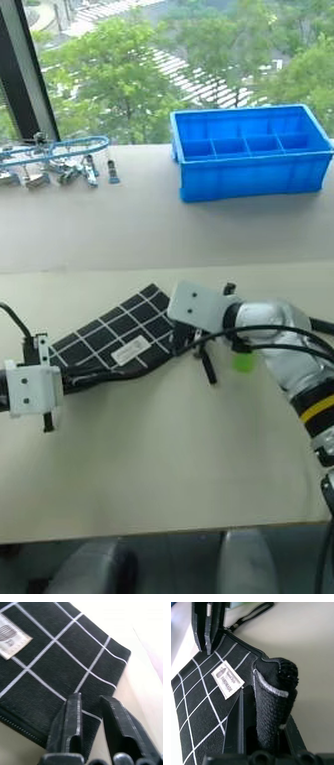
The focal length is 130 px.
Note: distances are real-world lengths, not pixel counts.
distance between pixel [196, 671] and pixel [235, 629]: 9 cm
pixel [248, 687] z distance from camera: 9 cm
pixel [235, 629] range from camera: 20 cm
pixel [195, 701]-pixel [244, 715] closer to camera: Pixel [244, 715]
